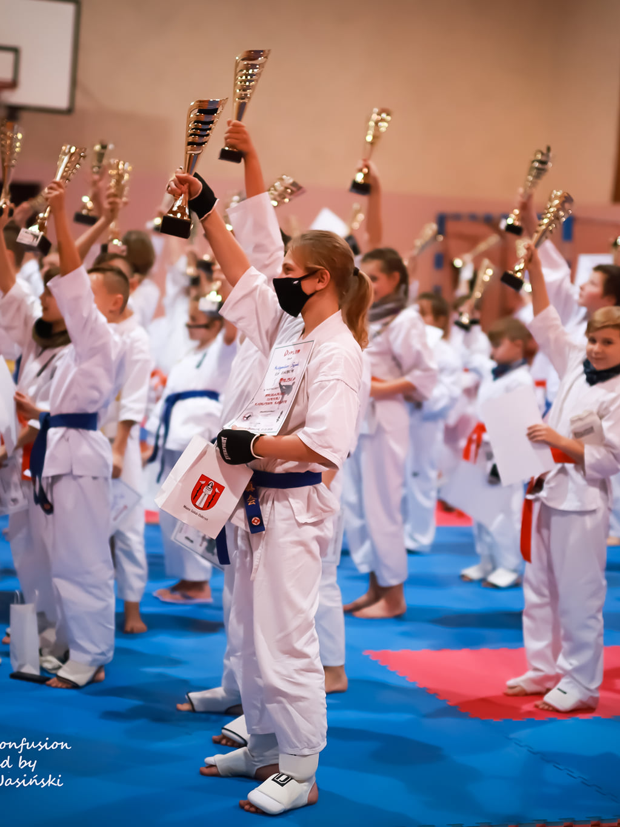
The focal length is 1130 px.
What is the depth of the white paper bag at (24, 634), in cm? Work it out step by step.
Edges: (24, 603), (27, 673)
True size ≈ 26.0 cm
Apparent size = √((27 − 24)² + (673 − 603)²) = 70 px
Distance from the camera = focal length × true size / apparent size = 1130 × 26.0 / 70 = 419.7 cm
